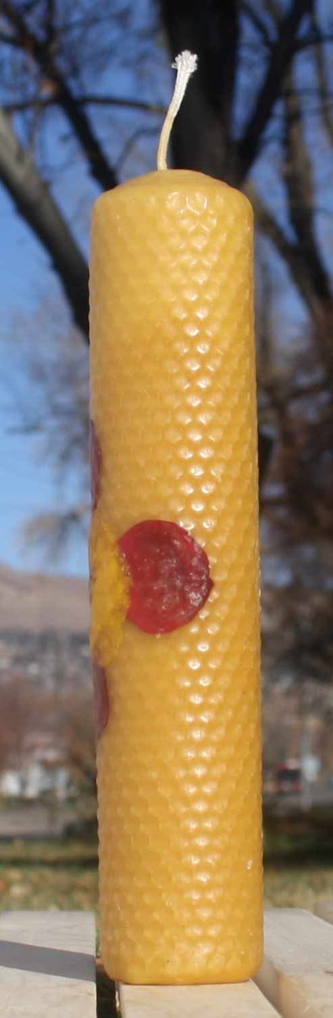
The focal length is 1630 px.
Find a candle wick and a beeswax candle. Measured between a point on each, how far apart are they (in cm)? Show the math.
Candle wick: pixel (176, 100), depth: about 40.1 cm
Beeswax candle: pixel (175, 579), depth: about 38.7 cm
Difference across the image: about 11.8 cm
Depth difference = 40.1 - 38.7 = 1.4 cm
Distance = sqrt(difference across the image^2 + depth difference^2) = sqrt(11.8^2 + 1.4^2) = 11.9 cm
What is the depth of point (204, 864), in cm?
38.0
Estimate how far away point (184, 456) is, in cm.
38.9
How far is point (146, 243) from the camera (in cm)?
39.3
